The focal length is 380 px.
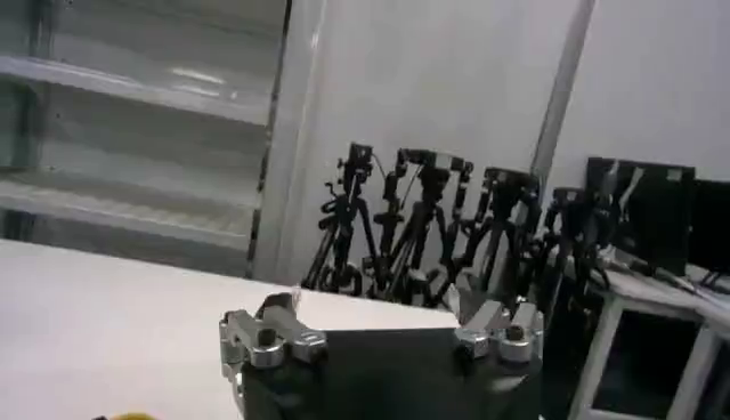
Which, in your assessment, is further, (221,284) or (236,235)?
(236,235)

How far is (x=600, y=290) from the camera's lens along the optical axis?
1.242m

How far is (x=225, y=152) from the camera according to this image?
1.415m

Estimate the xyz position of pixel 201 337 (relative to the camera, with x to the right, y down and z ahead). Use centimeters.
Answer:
(-21.0, 15.0, 46.9)

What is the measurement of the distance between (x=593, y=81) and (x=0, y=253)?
2.003 metres

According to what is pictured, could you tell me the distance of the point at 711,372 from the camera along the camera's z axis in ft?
4.054

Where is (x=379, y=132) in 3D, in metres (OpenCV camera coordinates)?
(0.042, -0.362, 1.632)

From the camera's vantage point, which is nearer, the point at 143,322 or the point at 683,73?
the point at 143,322

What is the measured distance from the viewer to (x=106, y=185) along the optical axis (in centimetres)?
133.7

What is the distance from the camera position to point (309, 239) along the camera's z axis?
1.640 metres

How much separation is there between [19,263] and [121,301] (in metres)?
0.197

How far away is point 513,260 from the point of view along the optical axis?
1.263 meters

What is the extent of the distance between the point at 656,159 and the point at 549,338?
1082mm

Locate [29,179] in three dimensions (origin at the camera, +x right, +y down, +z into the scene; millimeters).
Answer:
(-1136, -124, 1247)

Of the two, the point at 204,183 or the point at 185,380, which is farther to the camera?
the point at 204,183

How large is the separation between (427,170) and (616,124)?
1057 mm

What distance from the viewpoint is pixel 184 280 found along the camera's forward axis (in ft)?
2.005

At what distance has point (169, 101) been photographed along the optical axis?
1.030 meters

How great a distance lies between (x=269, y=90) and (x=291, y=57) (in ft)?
1.416

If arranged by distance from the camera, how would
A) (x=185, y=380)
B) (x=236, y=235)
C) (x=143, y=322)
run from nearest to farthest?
1. (x=185, y=380)
2. (x=143, y=322)
3. (x=236, y=235)

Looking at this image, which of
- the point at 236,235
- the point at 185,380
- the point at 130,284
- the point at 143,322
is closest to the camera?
the point at 185,380

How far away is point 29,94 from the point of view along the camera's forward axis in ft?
4.283

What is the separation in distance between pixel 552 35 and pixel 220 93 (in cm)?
139.0
